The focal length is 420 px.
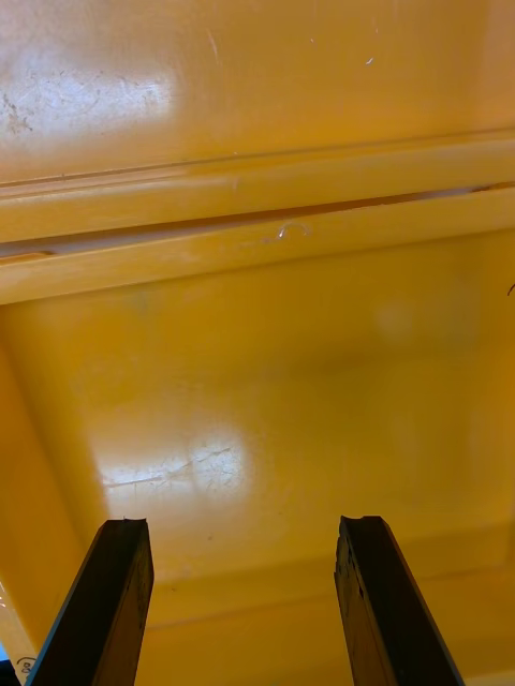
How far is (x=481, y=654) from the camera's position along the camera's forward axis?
26.9cm

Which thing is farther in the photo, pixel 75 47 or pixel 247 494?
pixel 247 494

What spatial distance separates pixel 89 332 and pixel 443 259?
193 millimetres

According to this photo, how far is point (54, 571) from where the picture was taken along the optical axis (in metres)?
0.241

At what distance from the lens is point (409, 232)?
15.4 centimetres

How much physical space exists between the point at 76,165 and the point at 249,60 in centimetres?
9.2

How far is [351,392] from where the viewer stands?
249mm

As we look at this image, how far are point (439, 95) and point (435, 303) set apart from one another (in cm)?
10.4

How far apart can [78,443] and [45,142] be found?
0.163 metres

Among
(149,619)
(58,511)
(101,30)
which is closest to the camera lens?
(101,30)

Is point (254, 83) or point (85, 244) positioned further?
point (254, 83)

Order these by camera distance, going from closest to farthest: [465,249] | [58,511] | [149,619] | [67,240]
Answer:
[67,240]
[465,249]
[58,511]
[149,619]

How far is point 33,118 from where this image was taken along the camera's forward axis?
0.187 m

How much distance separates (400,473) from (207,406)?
0.135m

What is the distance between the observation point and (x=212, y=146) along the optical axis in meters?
0.197

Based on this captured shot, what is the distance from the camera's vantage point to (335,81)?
0.192 metres

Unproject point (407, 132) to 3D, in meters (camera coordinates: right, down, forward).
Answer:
(0.077, -0.097, 0.202)

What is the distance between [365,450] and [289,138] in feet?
0.614

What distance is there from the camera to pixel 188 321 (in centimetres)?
22.6

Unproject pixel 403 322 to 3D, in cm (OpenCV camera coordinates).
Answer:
(8.8, -0.6, 23.6)

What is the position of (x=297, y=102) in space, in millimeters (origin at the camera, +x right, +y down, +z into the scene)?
(23, -107, 194)

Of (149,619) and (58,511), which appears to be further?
(149,619)

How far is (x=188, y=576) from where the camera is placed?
29.0cm
